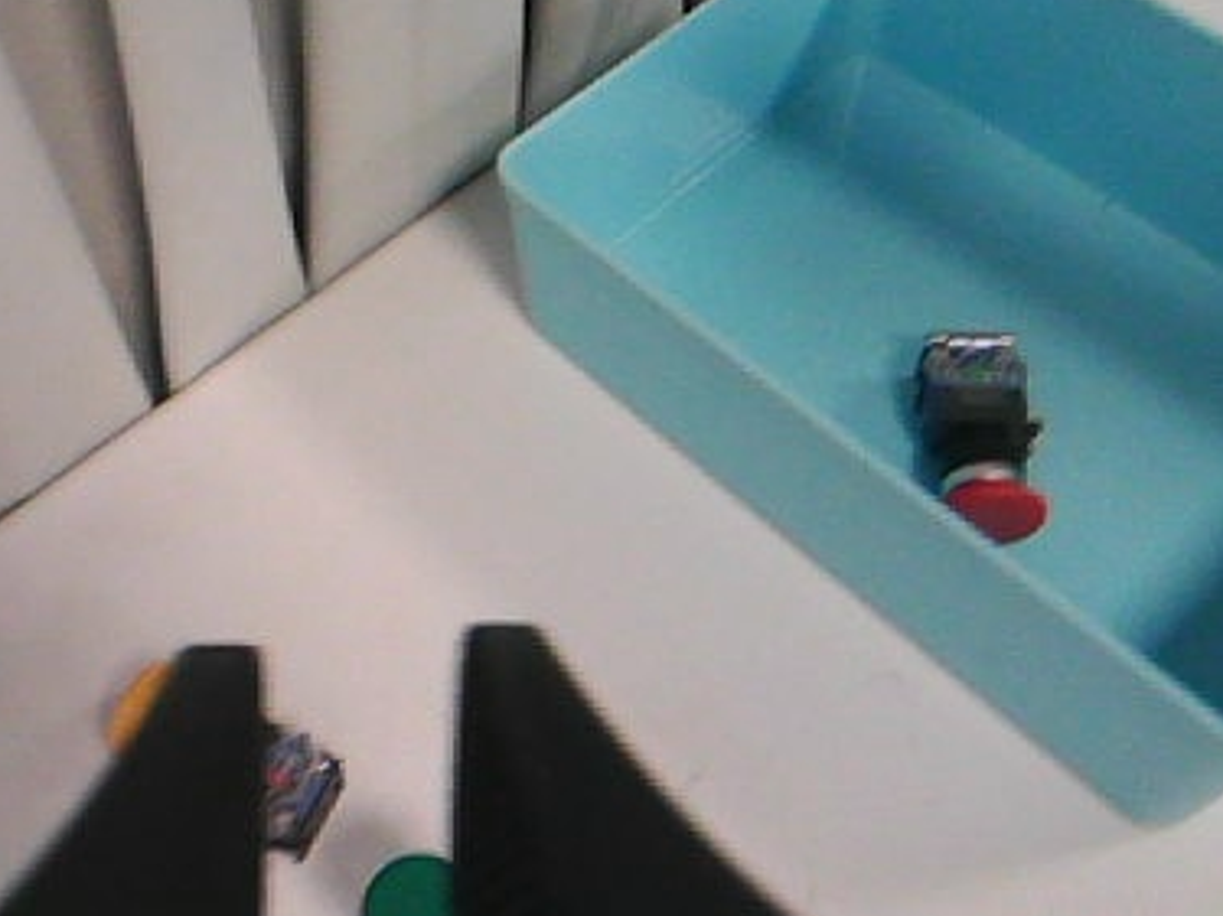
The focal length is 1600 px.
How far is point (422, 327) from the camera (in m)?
0.678
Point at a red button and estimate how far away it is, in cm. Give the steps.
Location: (999, 506)
Endpoints: (964, 484), (1039, 530)
Apparent size = √((1039 - 964)² + (530 - 484)²) = 88 px
Real size ≈ 3.3 cm
Depth = focal length · real size / apparent size = 1600 · 3.3 / 88 = 60.0 cm
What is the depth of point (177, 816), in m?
0.087
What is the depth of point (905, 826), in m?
0.543
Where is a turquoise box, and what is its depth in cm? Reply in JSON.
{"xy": [927, 125], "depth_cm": 71.4}
